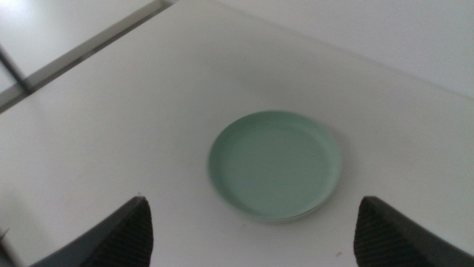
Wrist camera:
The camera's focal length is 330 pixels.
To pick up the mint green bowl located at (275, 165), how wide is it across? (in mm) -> 183
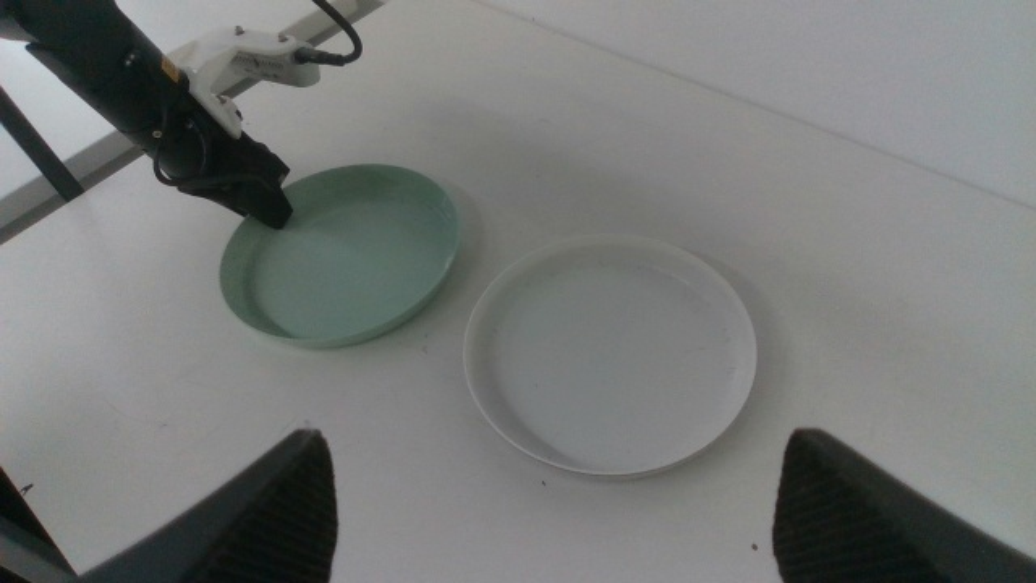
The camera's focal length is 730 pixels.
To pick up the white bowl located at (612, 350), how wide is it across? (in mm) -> 188
